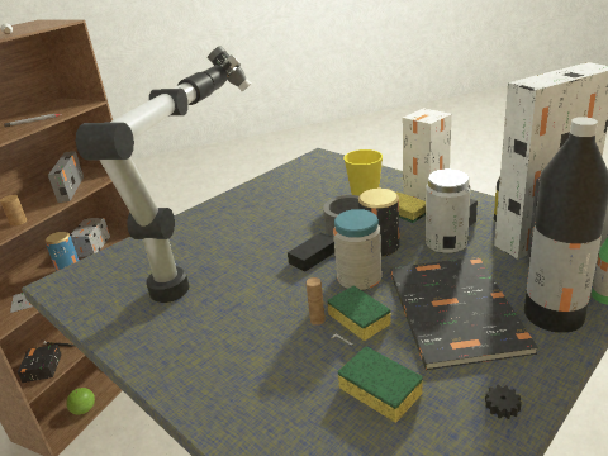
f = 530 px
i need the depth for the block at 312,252 980 mm.
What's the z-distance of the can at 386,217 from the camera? 945 mm.
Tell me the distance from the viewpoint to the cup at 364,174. 1142 mm.
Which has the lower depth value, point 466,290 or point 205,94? Point 466,290.
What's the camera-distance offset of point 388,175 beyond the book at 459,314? 483 mm.
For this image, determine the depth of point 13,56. 1494 mm.
